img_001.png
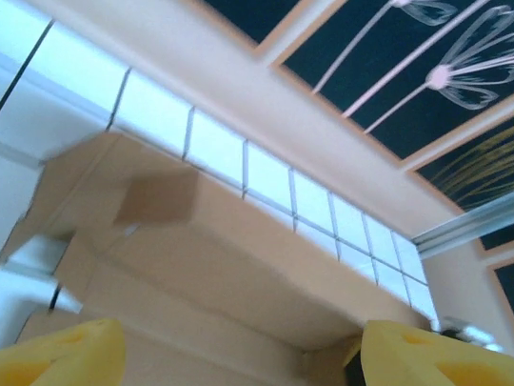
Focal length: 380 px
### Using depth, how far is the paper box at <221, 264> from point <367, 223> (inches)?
19.9 inches.

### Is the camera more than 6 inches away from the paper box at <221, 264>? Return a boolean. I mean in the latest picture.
True

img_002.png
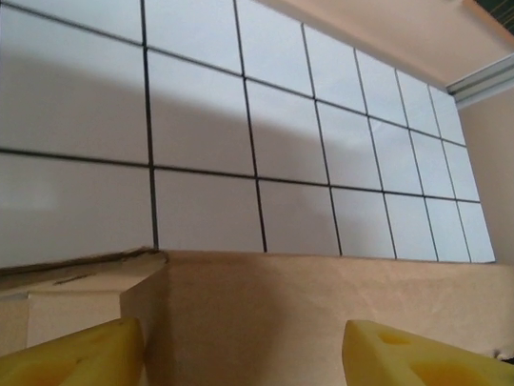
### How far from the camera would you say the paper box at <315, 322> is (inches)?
4.2 inches.

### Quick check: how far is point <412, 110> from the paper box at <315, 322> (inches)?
21.2 inches.

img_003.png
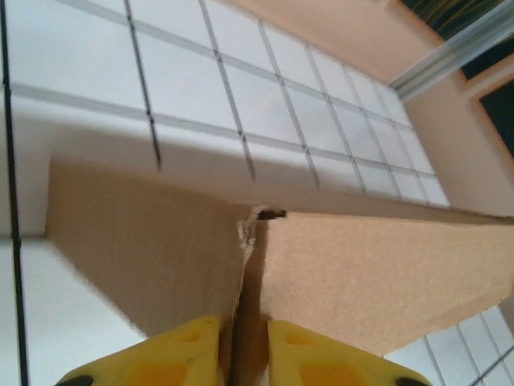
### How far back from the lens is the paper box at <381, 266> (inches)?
5.2 inches.

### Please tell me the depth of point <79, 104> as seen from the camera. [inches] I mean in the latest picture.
10.0 inches.

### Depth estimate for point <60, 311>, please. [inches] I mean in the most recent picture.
7.5 inches.

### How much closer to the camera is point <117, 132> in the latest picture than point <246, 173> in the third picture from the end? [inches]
11.2 inches.

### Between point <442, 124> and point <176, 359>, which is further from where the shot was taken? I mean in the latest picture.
Point <442, 124>.

